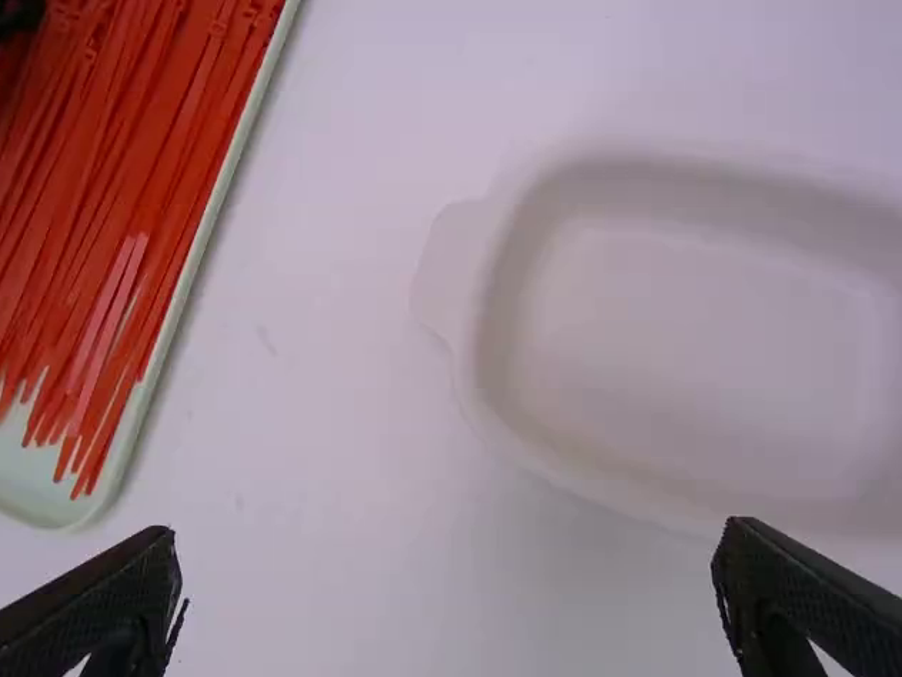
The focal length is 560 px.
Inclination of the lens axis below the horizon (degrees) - 75°
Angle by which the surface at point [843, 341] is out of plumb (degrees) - 89°
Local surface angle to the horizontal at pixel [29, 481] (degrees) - 2°
